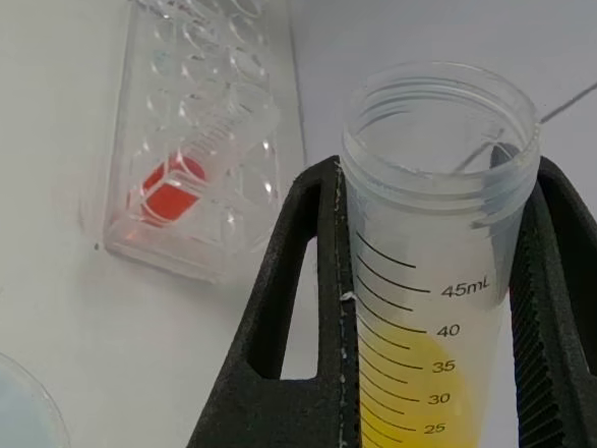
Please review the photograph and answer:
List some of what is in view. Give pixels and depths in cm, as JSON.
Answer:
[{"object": "yellow pigment", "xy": [427, 429], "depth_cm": 13.6}, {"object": "graduated test tube", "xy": [433, 266], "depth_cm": 11.1}]

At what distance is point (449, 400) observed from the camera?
13.2 centimetres

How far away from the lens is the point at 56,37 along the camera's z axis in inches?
18.26

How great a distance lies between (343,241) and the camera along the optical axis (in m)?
0.111

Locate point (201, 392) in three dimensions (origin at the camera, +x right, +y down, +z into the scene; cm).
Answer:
(-5.5, 9.8, 40.0)

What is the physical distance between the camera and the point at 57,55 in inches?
17.92

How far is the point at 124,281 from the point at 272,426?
337 mm

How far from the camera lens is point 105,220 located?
1.359ft

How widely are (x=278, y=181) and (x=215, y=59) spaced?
0.412 feet

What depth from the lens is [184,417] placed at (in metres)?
0.384

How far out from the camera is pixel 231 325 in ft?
1.453

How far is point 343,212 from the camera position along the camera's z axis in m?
0.117

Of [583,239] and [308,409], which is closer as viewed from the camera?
[308,409]

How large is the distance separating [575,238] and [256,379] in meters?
0.056

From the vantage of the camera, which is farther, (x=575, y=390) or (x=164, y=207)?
(x=164, y=207)

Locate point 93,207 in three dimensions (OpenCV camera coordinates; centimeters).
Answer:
(-12.2, -1.0, 41.4)

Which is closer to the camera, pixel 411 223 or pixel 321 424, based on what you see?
pixel 321 424

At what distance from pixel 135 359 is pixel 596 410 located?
33.4cm
